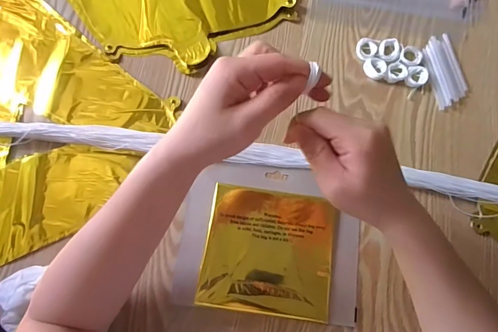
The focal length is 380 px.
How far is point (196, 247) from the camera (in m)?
0.403
